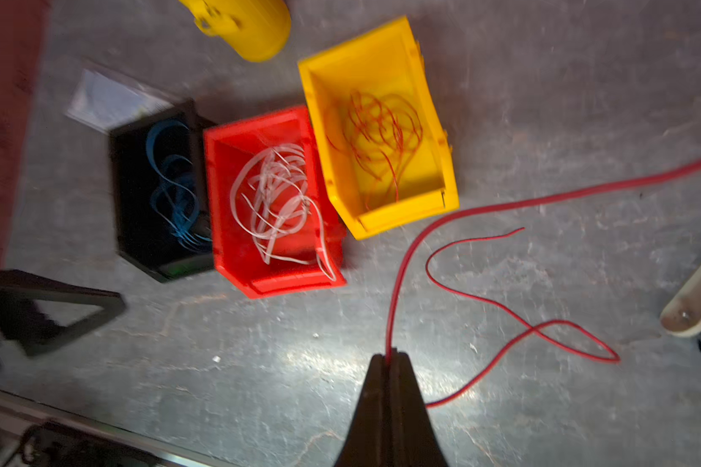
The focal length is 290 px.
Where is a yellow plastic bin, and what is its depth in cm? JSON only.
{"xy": [373, 66], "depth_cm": 32.0}
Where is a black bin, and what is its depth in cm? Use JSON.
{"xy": [148, 244], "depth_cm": 34.7}
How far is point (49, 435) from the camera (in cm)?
40.0
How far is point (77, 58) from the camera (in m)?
0.459
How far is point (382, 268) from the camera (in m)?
0.343
